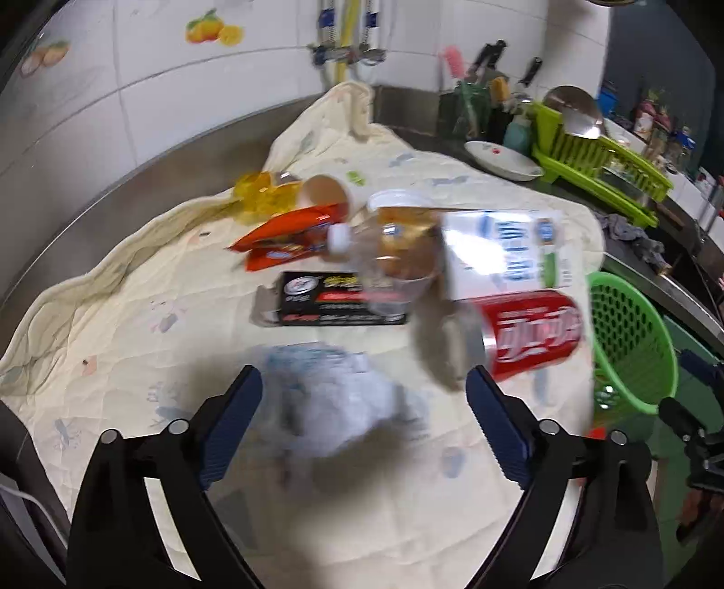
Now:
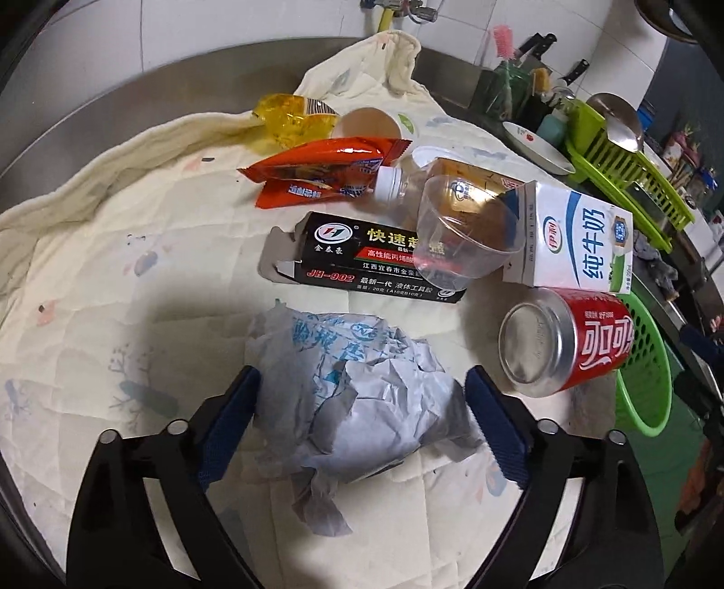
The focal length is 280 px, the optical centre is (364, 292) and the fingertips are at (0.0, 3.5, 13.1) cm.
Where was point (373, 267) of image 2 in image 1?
[332, 307]
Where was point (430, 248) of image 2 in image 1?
[373, 285]
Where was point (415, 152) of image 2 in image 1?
[370, 199]
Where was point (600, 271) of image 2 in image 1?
[527, 272]
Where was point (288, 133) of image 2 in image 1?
[263, 205]
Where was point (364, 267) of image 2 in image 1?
[325, 307]
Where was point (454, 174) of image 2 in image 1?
[387, 221]
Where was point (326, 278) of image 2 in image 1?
[298, 320]
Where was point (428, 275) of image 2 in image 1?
[372, 307]
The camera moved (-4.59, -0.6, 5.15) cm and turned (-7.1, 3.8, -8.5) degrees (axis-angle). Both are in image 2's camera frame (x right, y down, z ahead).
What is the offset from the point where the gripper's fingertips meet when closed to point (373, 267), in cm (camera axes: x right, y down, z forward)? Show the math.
Same point in image 1: (332, 307)
Lens distortion: small
Corrected for the turn = (332, 307) rotated by (7.1, -3.8, 8.5) degrees = (314, 266)
Shift in x = 314 - 373 = -59 px
Pixels from centre = 314 - 364 = -50 px
Depth = (focal length * move right - pixels from centre * move ahead) / shift = (280 * (-4.59) - (-50) * 5.15) / (-59) = (-1285.2 - (-257.5)) / (-59) = -1027.7 / (-59) = 17.4 cm
Right of the camera = (x - centre x) * depth / focal length = (373 - 364) * 17.4 / 280 = 0.6 cm
Down from the camera = (y - centre y) * depth / focal length = (267 - 292) * 17.4 / 280 = -1.6 cm
From the fingertips = (right, down, depth) - fingertips = (0.6, -1.6, 17.4) - (0.0, 3.5, 13.1) = (0.6, -5.1, 4.3) cm
Would the fingertips close on that exact spot? no
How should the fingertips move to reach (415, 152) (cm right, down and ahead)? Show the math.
Same point in image 1: (370, 199)
Lens distortion: too large to triangulate
Depth: about 26.3 cm
Right of the camera: about 5.3 cm
Down from the camera: about -14.6 cm
From the fingertips = (right, down, depth) - fingertips = (5.3, -14.6, 26.3) - (0.0, 3.5, 13.1) = (5.3, -18.1, 13.2) cm
Would the fingertips close on that exact spot? no
